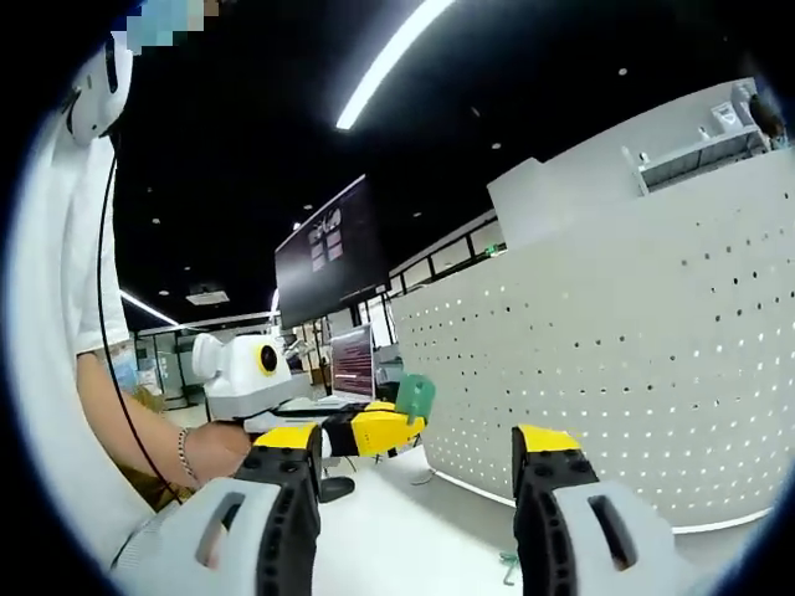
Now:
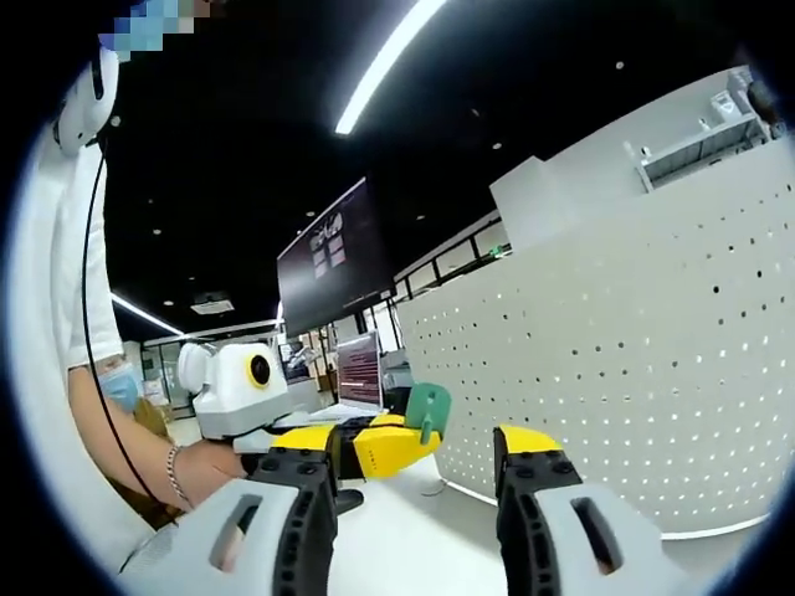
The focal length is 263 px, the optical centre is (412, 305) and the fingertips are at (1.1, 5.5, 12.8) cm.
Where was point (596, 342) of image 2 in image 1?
[594, 336]
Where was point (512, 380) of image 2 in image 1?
[504, 372]
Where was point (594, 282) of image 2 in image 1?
[589, 279]
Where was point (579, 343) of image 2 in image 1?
[575, 337]
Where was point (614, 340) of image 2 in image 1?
[612, 334]
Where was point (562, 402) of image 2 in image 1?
[560, 395]
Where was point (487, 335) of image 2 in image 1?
[478, 329]
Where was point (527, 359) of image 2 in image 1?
[522, 352]
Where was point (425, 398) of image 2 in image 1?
[413, 388]
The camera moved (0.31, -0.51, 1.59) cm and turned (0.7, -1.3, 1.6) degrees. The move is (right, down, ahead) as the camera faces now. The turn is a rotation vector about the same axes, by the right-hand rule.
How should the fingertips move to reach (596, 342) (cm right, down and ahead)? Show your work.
Same point in image 1: (594, 336)
Lens distortion: too large to triangulate
Estimated depth ≈ 20.0 cm
Right of the camera ≈ 17.2 cm
Down from the camera ≈ 3.5 cm
Offset = (right, down, depth) - fingertips = (17.2, 3.5, 20.0) - (1.1, 5.5, 12.8) = (16.1, -2.0, 7.2) cm
Between the fingers? no
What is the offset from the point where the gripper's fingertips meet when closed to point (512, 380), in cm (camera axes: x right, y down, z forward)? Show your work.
Same point in image 1: (504, 372)
Lens distortion: small
With the camera's turn undone = (504, 372) rotated by (-0.7, 1.3, -1.6) degrees = (513, 373)
Shift in y = 373 - 380 = -7 px, too small to triangulate
Estimated depth ≈ 29.3 cm
Right of the camera ≈ 12.1 cm
Down from the camera ≈ 9.1 cm
Offset = (right, down, depth) - fingertips = (12.1, 9.1, 29.3) - (1.1, 5.5, 12.8) = (11.0, 3.6, 16.5) cm
Between the fingers? no
